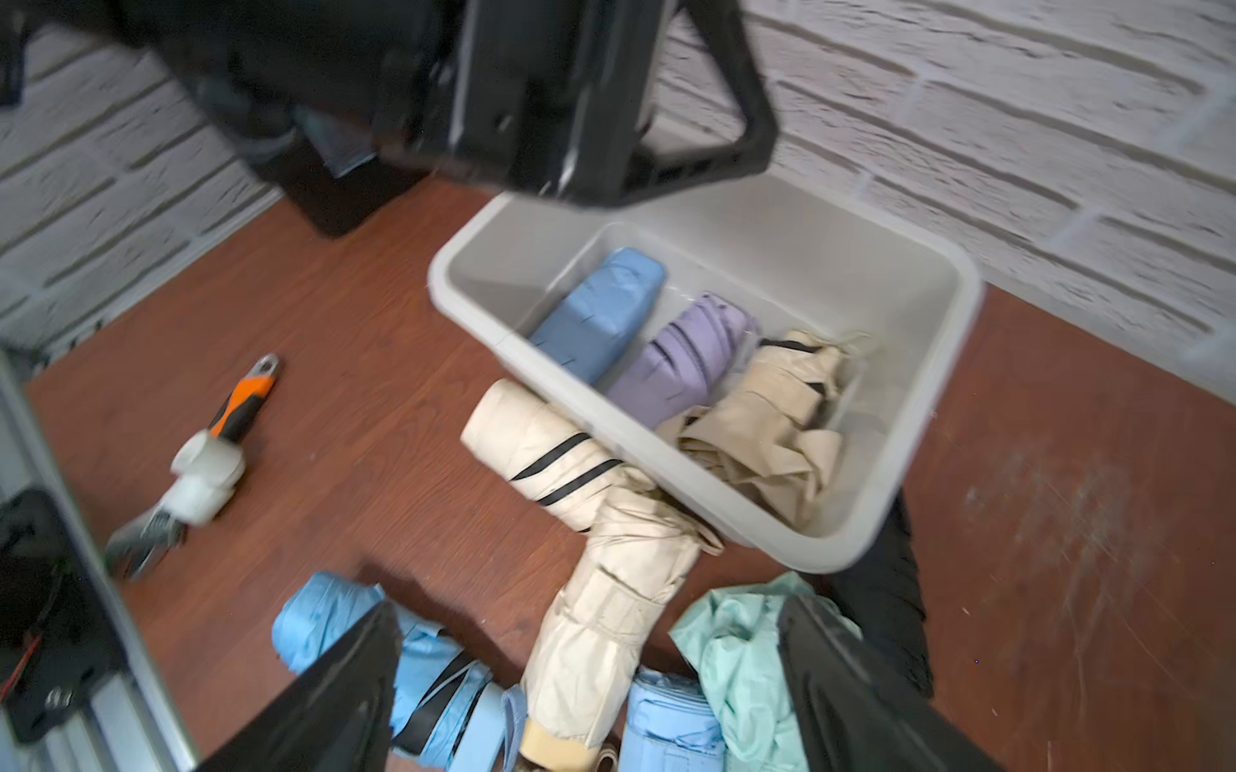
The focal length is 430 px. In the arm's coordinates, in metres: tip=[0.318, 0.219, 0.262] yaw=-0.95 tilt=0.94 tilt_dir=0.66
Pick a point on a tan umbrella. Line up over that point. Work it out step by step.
Tan umbrella: at (616, 602)
Where the gripper would land: (613, 620)
Gap right in the picture ≈ 0.002 m
Gap up in the picture ≈ 0.008 m
Picture right, in the arm's axes = (cos(yaw), sin(yaw)) = (cos(-0.95), sin(-0.95)) = (0.582, -0.813)
Picture up, in the arm's axes = (-sin(yaw), cos(yaw)) = (0.813, 0.582)
Move = gap right × picture right + gap up × picture up = 0.002 × (0.582, -0.813) + 0.008 × (0.813, 0.582) = (0.008, 0.003) m
Target = tip + move = (0.318, 0.219) + (0.008, 0.003) = (0.326, 0.222) m
Distance to move = √(0.008² + 0.003²) = 0.009 m
Lined up to begin with (within 0.02 m)? 0.009 < 0.02, so yes
